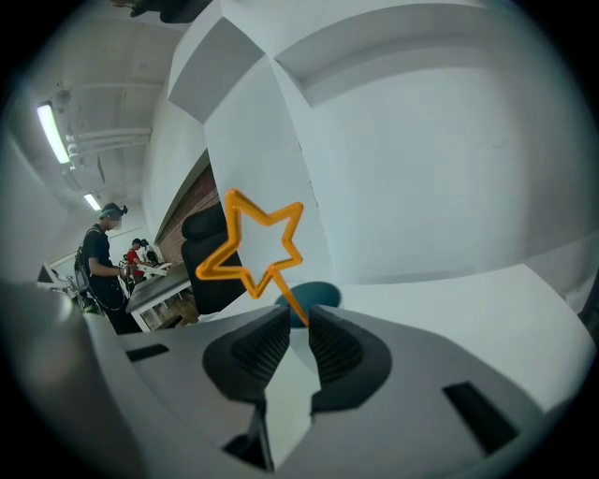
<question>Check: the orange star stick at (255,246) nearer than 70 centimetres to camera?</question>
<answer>Yes.</answer>
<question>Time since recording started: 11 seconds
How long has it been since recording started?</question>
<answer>It has been 11 seconds since recording started.</answer>
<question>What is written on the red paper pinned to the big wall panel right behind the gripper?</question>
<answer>There is no red paper pinned there; the panel behind the gripper is plain and pale.</answer>
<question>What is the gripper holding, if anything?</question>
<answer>An orange star-shaped wand</answer>
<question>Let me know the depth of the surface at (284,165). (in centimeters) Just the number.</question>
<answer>32.7</answer>
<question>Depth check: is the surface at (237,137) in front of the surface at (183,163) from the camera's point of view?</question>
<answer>Yes.</answer>
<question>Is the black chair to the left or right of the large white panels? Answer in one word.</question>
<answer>Left</answer>
